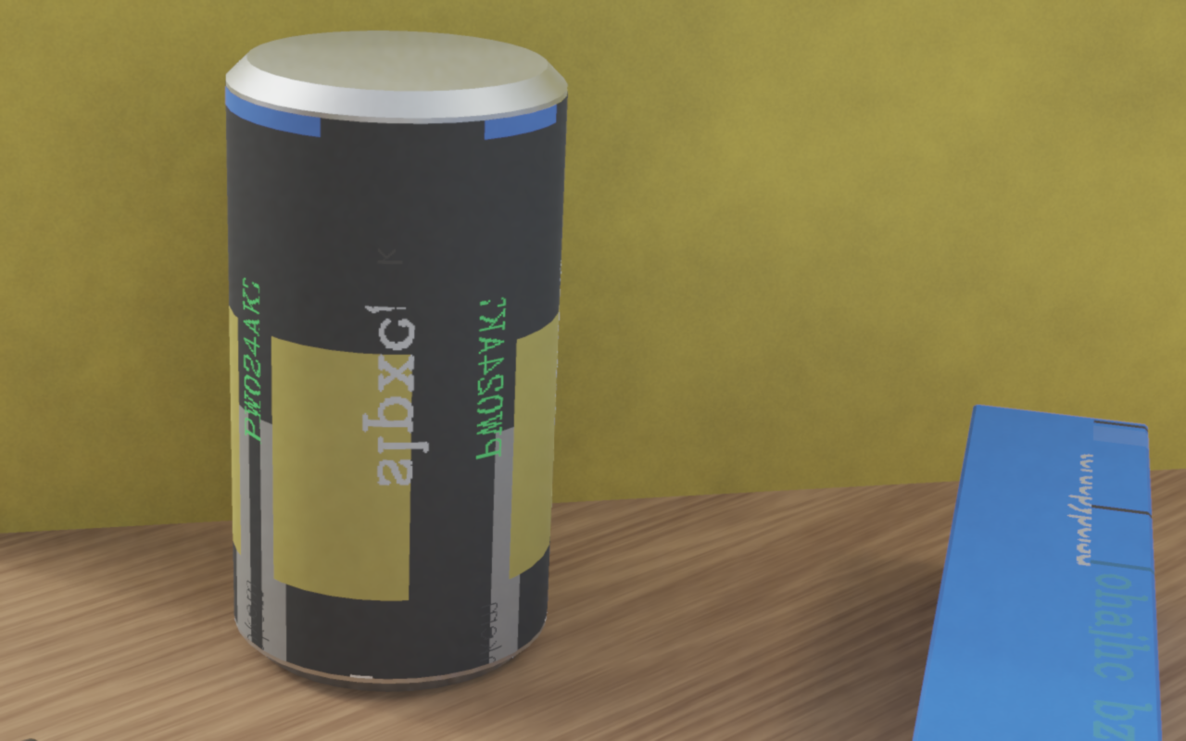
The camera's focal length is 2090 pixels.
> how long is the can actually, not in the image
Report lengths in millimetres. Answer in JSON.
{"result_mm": 133}
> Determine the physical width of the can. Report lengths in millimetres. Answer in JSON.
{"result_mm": 64}
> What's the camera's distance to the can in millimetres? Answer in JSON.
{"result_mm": 390}
